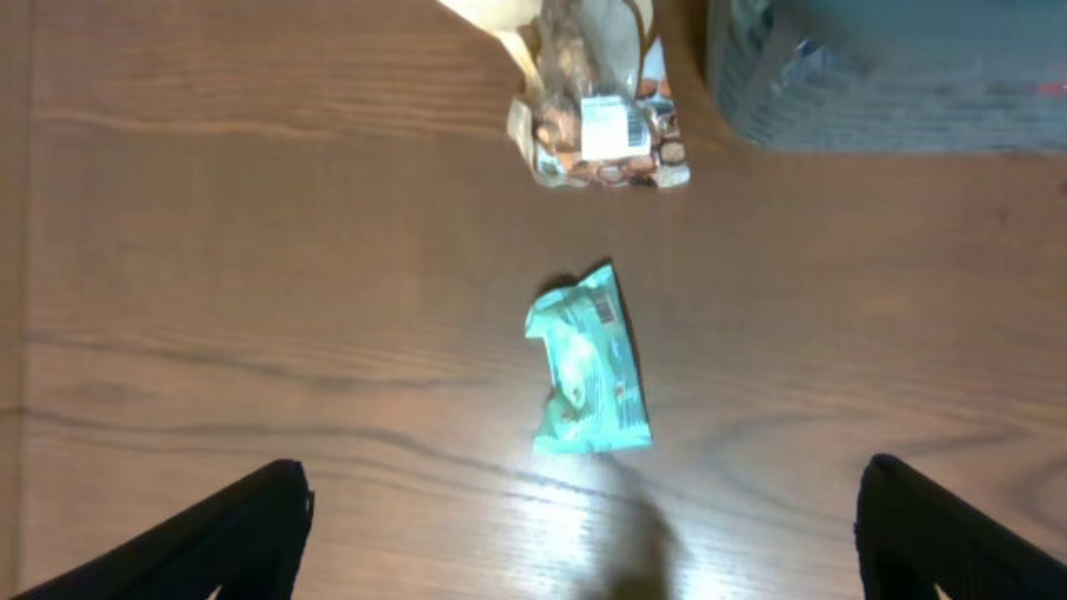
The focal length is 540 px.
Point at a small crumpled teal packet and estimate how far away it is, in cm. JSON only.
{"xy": [587, 357], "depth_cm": 35.9}
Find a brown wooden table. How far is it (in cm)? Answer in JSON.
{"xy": [252, 250], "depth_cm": 44.1}
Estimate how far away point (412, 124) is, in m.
0.417
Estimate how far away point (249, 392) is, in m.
0.446
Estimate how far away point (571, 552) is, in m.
0.408
